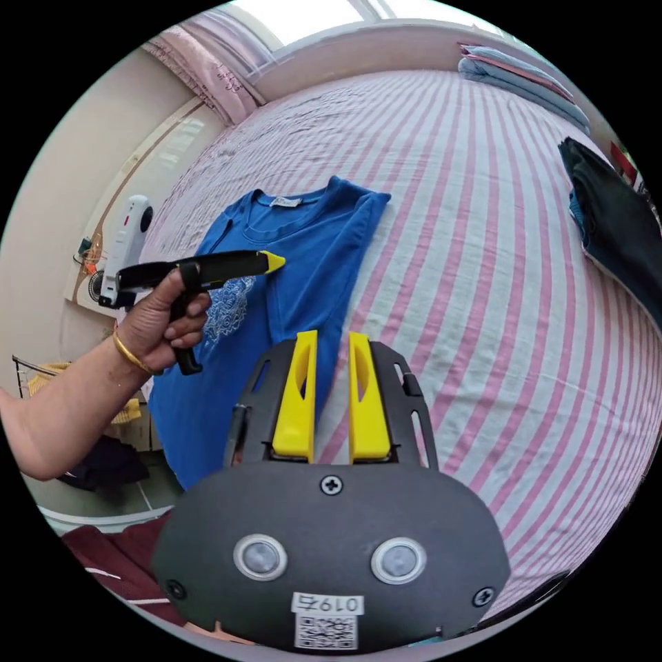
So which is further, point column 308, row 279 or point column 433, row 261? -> point column 308, row 279
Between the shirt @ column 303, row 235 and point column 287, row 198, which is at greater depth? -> point column 287, row 198
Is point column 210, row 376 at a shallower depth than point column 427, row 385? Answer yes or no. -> no
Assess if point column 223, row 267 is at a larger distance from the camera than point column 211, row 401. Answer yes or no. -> no
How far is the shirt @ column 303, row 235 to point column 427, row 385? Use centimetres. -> 26.9 centimetres
